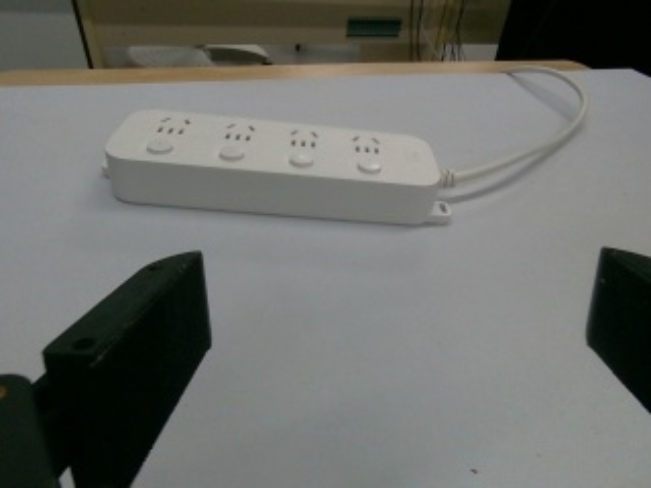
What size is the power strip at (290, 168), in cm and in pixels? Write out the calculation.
True span ≈ 19.4 cm
Opposite edges: (105, 152), (438, 181)
Span in pixels = √((438 − 105)² + (181 − 152)²) = 334 px
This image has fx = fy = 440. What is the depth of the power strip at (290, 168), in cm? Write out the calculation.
Distance from the camera = focal length × true span ÷ span in pixels = 440 × 19.4 ÷ 334 = 25.6 cm
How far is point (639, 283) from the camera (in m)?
0.080
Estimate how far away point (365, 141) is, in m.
0.302
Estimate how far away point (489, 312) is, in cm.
23.9
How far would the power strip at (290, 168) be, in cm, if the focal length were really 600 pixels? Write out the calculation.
Distance from the camera = focal length × true span ÷ span in pixels = 600 × 19.4 ÷ 334 = 34.9 cm
